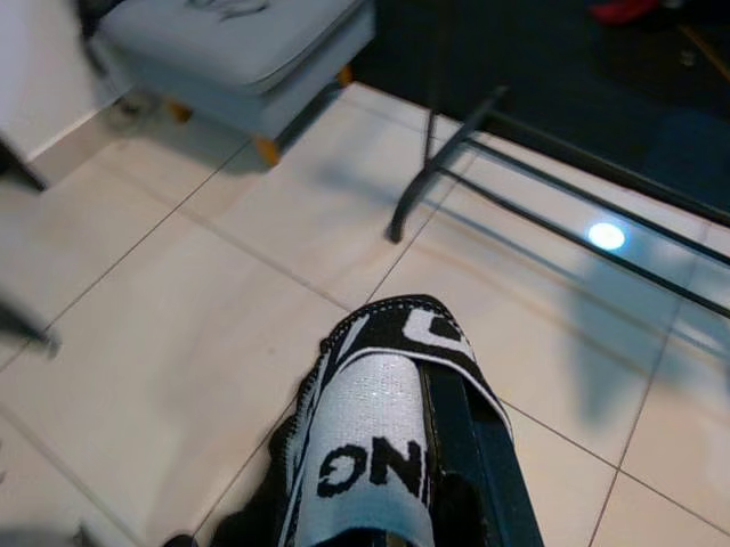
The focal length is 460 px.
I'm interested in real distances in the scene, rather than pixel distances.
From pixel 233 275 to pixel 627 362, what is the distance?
2.721 ft

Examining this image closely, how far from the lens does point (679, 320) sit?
927 mm

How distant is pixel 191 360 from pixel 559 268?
2.605 ft

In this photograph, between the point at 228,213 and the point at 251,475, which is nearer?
the point at 251,475

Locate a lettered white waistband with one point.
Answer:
(371, 438)

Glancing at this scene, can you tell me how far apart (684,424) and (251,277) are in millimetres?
890

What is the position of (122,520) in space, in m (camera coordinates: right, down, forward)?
(-0.414, 0.442, 0.783)

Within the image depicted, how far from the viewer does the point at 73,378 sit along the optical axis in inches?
35.76

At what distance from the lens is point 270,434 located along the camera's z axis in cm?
84.9

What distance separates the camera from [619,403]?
85.0 cm

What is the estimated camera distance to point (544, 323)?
93.2cm

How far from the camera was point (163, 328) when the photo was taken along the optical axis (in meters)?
0.957

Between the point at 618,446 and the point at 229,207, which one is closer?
the point at 618,446

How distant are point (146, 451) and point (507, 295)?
2.497 ft

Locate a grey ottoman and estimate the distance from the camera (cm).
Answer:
(245,51), 90.5 cm

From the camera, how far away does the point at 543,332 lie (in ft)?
3.026

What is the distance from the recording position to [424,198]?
44.23 inches

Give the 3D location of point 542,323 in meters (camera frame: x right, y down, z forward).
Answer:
(0.360, 0.122, 0.932)
